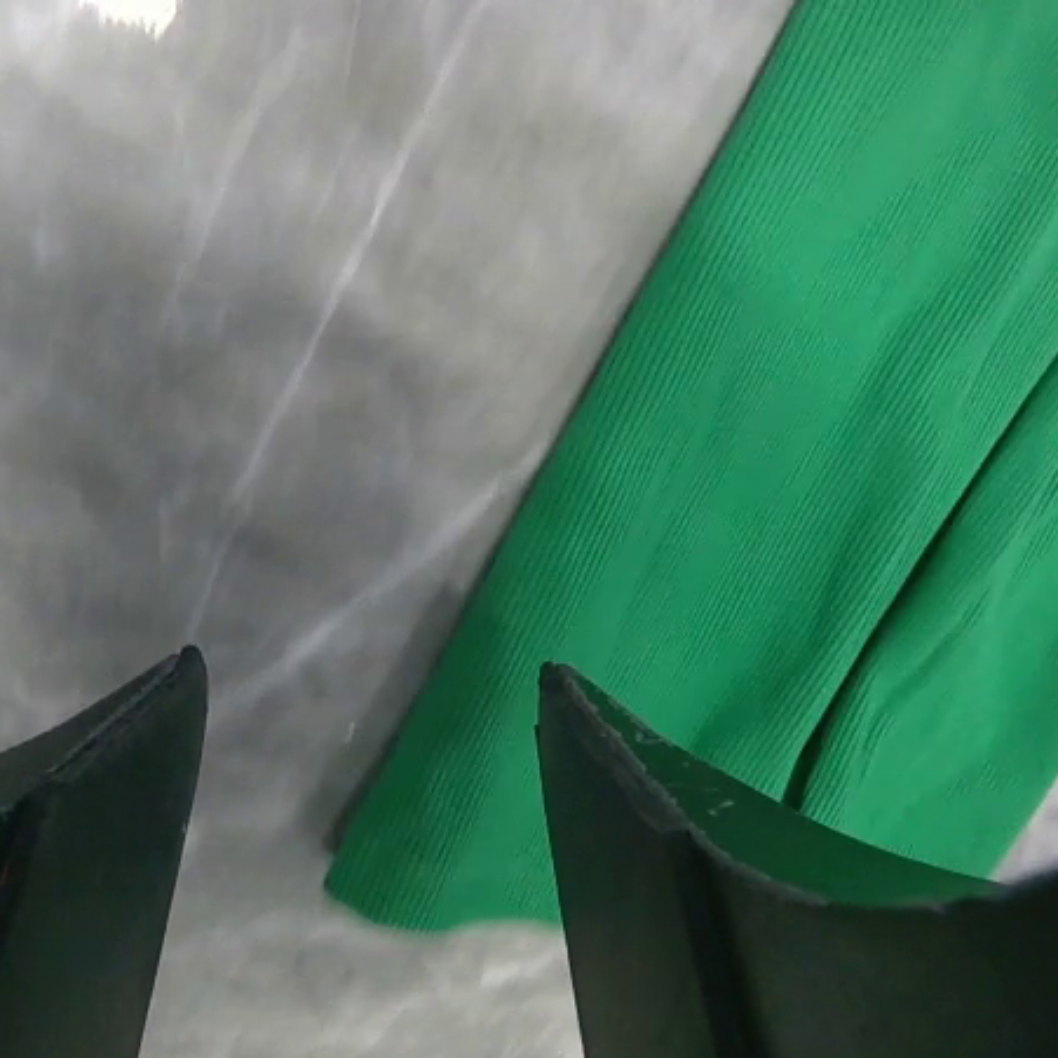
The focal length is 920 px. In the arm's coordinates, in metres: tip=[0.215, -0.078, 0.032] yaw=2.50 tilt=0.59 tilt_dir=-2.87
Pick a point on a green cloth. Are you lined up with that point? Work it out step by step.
Green cloth: at (838, 521)
Going straight down, the gripper lands at: (322, 612)
Error right in the picture ~ 0.110 m
Error up in the picture ~ 0.008 m
Picture right, in the arm's axes = (cos(yaw), sin(yaw)) = (cos(2.50), sin(2.50)) = (-0.801, 0.598)
Picture up, in the arm's axes = (-sin(yaw), cos(yaw)) = (-0.598, -0.801)
Move = error right * picture right + error up * picture up = 0.110 * (-0.801, 0.598) + 0.008 * (-0.598, -0.801) = (-0.093, 0.059) m
Goal = tip + move = (0.215, -0.078) + (-0.093, 0.059) = (0.122, -0.019) m
Distance to move = sqrt((-0.093)**2 + 0.059**2) = 0.110 m
Lined up (within 0.02 m)? 0.110 >= 0.02, so no
